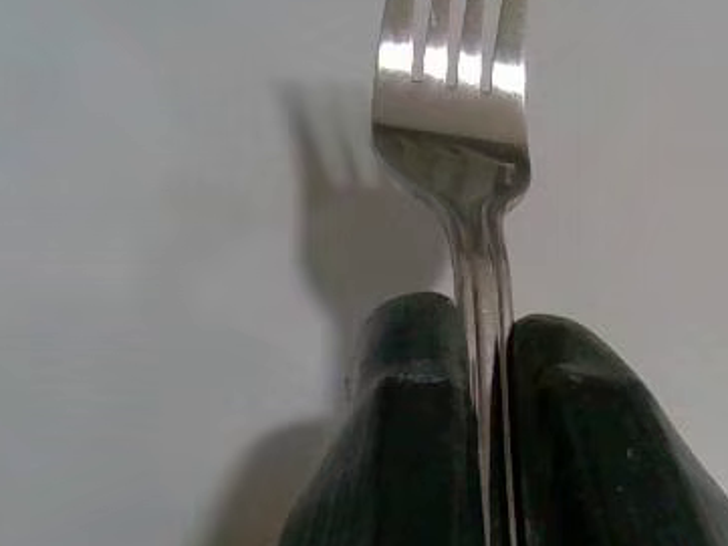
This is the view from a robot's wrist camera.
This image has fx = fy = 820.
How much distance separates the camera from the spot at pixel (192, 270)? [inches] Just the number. 5.1
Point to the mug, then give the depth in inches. Not in this picture.
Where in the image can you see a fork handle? (478, 273)
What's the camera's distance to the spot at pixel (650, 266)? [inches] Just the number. 5.3
